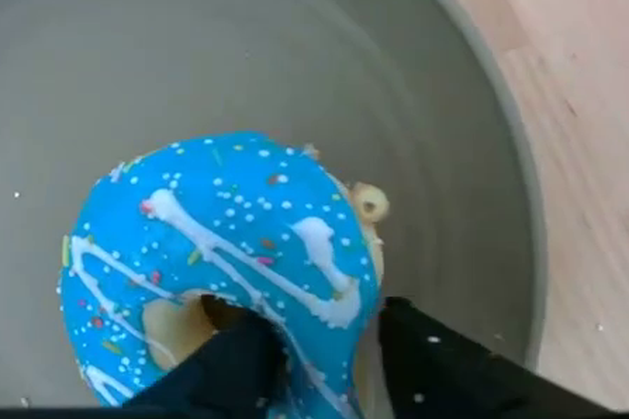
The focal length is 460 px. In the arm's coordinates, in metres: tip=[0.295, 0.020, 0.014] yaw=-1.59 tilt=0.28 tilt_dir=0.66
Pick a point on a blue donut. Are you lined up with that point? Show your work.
Blue donut: pixel (221, 218)
Where the gripper would land: (326, 313)
Error right in the image ≈ -0.019 m
Error up in the image ≈ 0.025 m
Image right, in the arm's axes = (cos(yaw), sin(yaw)) = (cos(-1.59), sin(-1.59)) = (-0.019, -1.000)
Image up, in the arm's axes = (-sin(yaw), cos(yaw)) = (1.000, -0.019)
Move = error right × image right + error up × image up = -0.019 × (-0.019, -1.000) + 0.025 × (1.000, -0.019) = (0.025, 0.019) m
New position = tip + move = (0.295, 0.020) + (0.025, 0.019) = (0.320, 0.039) m
Distance to move = √(0.025² + 0.019²) = 0.031 m
Lined up (within 0.02 m)? 0.031 ≥ 0.02, so no
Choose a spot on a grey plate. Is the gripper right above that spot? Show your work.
Grey plate: pixel (13, 82)
Where the gripper would land: (326, 313)
Error right in the image ≈ -0.090 m
Error up in the image ≈ 0.058 m
Image right, in the arm's axes = (cos(yaw), sin(yaw)) = (cos(-1.59), sin(-1.59)) = (-0.019, -1.000)
Image up, in the arm's axes = (-sin(yaw), cos(yaw)) = (1.000, -0.019)
Move = error right × image right + error up × image up = -0.090 × (-0.019, -1.000) + 0.058 × (1.000, -0.019) = (0.060, 0.089) m
New position = tip + move = (0.295, 0.020) + (0.060, 0.089) = (0.355, 0.109) m
Distance to move = √(0.060² + 0.089²) = 0.107 m
Lined up (within 0.02 m)? 0.107 ≥ 0.02, so no
